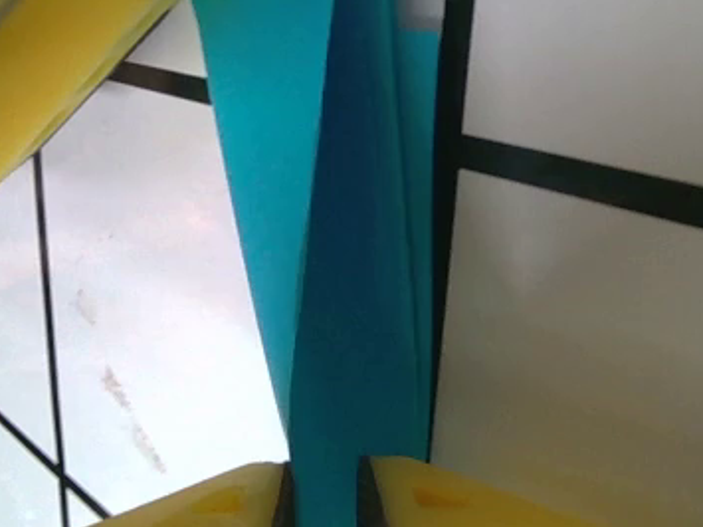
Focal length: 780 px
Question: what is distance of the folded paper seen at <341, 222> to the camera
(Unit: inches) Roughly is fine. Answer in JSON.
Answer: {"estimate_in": 4}

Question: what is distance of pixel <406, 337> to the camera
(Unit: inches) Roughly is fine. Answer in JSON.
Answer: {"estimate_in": 4}

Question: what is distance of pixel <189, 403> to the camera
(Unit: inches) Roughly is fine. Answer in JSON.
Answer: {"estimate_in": 6}

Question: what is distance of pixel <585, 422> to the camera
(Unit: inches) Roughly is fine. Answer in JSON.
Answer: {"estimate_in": 3}

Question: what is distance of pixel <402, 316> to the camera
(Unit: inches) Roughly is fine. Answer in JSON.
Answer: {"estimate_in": 4}

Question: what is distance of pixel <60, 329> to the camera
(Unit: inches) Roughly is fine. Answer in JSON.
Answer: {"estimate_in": 7}

